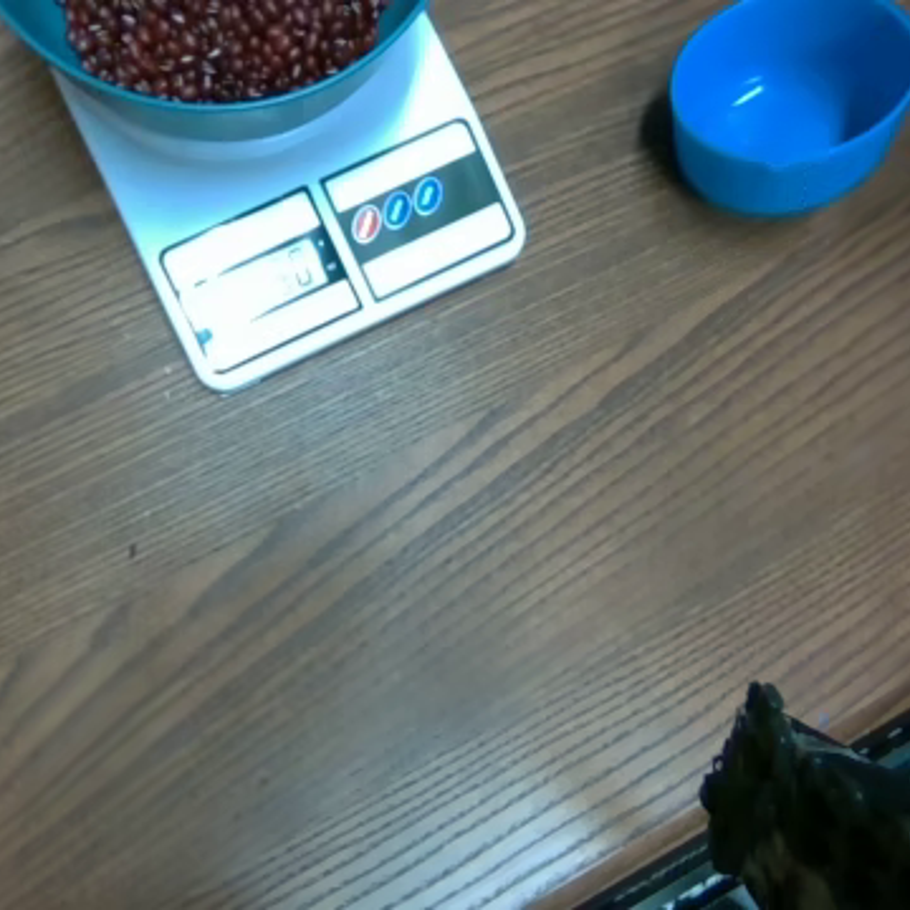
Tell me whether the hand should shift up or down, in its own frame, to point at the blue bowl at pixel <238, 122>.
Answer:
up
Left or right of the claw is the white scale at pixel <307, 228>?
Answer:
left
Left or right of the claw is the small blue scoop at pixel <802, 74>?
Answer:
right
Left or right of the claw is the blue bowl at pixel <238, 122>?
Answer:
left
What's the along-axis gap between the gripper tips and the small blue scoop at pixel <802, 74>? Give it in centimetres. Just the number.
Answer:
31.5
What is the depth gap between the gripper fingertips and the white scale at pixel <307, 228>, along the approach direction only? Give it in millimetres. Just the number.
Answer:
275
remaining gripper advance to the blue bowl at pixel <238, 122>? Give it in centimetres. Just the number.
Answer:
22.5
